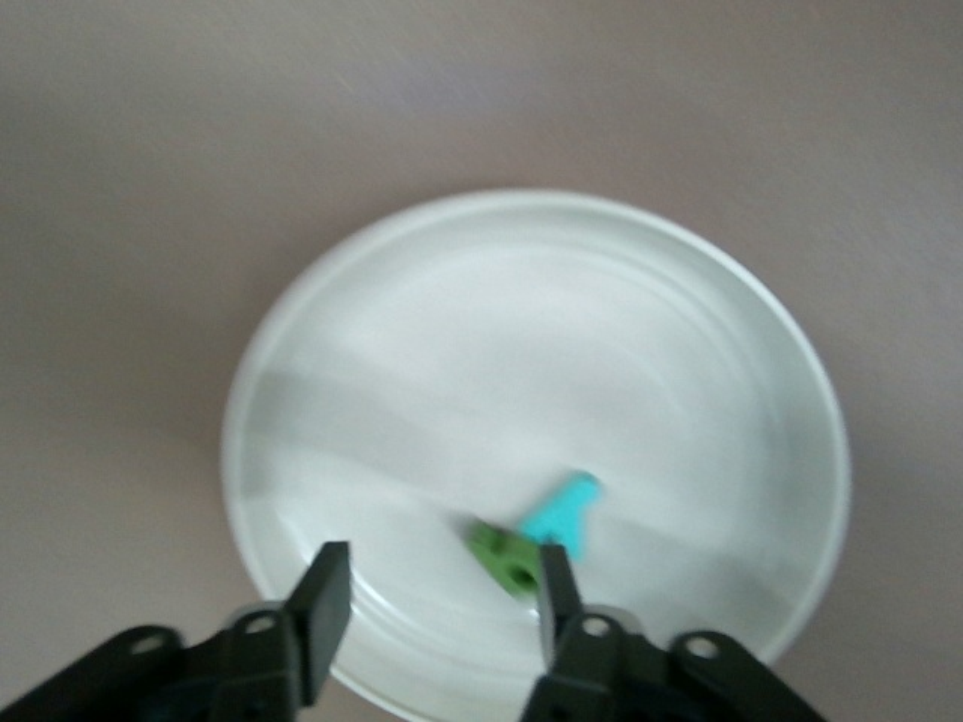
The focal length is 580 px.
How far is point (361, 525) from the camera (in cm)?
21.6
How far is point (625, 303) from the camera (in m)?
0.18
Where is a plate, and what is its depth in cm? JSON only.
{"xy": [489, 345], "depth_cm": 19.5}
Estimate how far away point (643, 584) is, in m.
0.21
